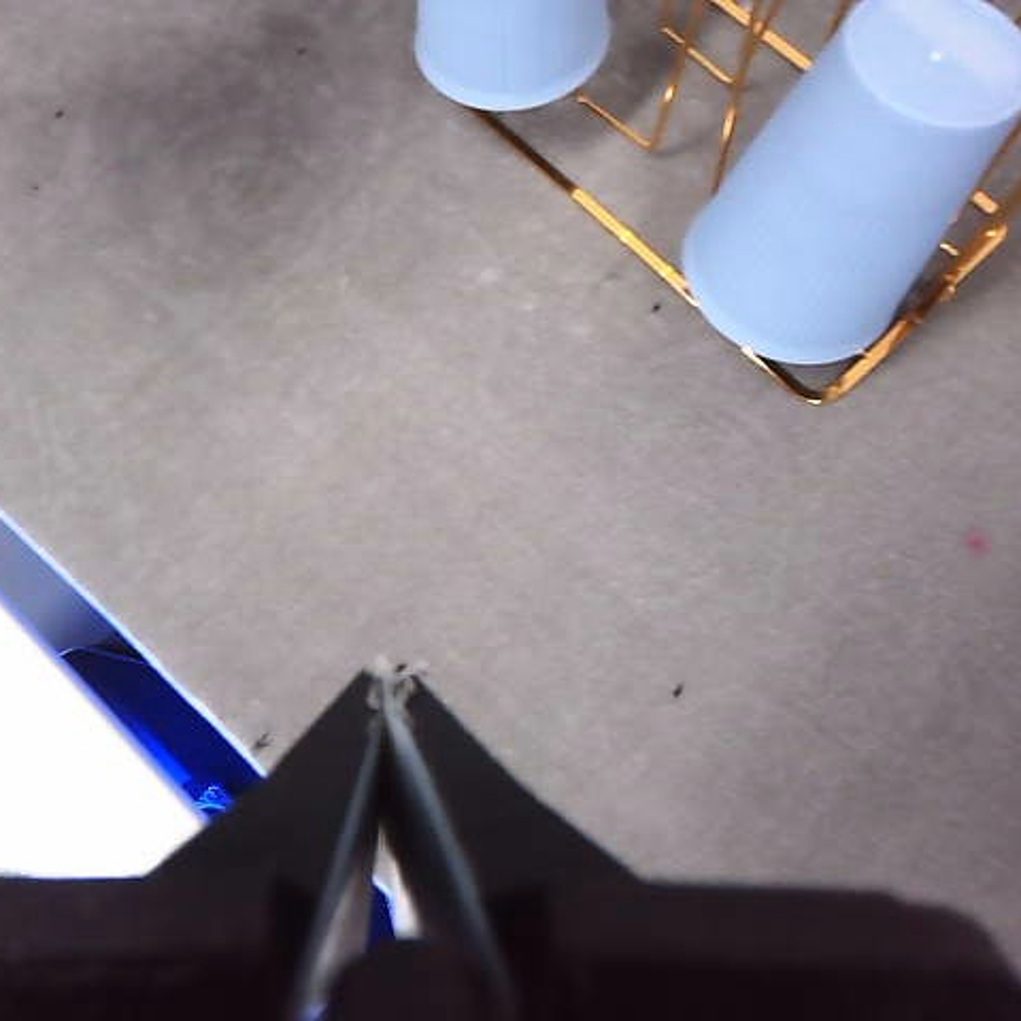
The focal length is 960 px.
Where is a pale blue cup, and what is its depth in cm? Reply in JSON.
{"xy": [807, 254], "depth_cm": 31.9}
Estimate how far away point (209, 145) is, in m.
0.454
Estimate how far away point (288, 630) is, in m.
0.384
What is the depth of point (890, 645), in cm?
37.1
